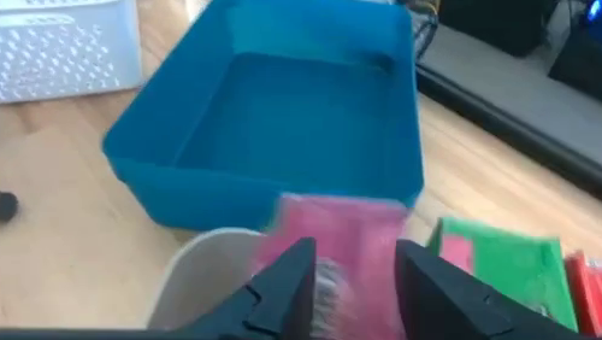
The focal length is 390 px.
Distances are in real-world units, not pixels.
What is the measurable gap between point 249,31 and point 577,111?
198.6 cm

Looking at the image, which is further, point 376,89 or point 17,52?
point 376,89

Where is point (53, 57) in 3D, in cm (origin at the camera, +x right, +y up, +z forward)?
(-19.7, 9.0, 32.8)

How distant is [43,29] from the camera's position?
1.016 feet

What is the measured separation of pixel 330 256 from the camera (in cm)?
11.4

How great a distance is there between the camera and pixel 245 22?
1.371 feet

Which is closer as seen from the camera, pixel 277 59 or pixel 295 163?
pixel 295 163

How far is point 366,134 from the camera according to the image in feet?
1.15

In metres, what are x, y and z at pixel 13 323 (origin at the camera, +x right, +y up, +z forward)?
(-0.158, -0.085, 0.222)

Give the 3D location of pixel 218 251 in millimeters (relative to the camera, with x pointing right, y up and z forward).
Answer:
(-35, -35, 169)

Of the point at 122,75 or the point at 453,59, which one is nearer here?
the point at 122,75

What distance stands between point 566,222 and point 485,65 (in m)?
2.04

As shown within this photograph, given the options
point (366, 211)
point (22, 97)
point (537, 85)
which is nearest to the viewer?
point (366, 211)

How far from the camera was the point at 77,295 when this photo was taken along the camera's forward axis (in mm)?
234

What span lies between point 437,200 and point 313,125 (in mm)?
127

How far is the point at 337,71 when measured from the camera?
1.369ft

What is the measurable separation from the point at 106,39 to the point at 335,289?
0.31 metres

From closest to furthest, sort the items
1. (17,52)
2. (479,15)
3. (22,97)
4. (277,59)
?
(17,52) < (22,97) < (277,59) < (479,15)

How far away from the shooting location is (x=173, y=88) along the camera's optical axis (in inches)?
12.03

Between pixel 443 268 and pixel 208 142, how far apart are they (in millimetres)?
276

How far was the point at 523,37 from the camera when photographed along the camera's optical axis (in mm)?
2087

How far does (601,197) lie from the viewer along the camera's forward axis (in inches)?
11.90

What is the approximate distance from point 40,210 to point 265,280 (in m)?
0.26
